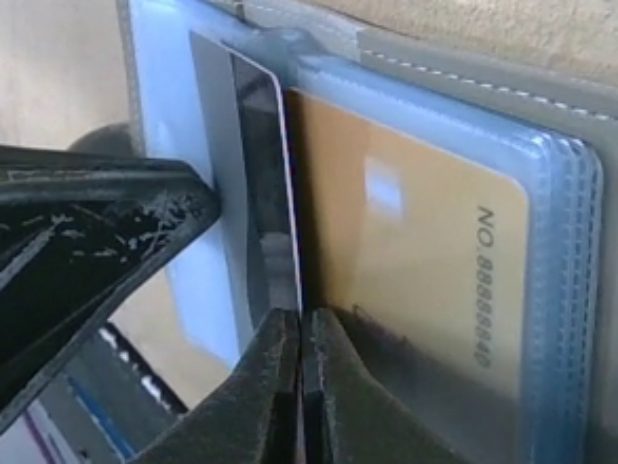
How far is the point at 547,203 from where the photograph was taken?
0.320ft

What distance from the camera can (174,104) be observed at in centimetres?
18.5

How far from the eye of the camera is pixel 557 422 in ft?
0.36

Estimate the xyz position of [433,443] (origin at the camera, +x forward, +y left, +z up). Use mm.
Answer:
(86, -13, -22)

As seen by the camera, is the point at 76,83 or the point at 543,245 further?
the point at 76,83

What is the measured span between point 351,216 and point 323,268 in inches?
0.70

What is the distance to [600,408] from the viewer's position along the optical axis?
10.9 cm

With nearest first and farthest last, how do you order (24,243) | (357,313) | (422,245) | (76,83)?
(422,245) → (357,313) → (24,243) → (76,83)

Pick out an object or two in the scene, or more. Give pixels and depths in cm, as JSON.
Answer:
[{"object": "gold card", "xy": [433, 268], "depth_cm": 12.1}, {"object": "dark card", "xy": [260, 174], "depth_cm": 15.7}]

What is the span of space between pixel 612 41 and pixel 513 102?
1.4cm

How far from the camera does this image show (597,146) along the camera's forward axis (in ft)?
0.32

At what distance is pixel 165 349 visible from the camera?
279 mm

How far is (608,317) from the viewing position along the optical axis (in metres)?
0.10

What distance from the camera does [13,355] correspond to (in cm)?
17.8

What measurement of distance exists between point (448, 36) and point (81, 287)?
99 mm

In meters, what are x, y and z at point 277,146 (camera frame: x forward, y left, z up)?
(0.147, 0.006, 0.015)

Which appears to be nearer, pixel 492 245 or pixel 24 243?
pixel 492 245

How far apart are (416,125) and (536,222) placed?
0.075 ft
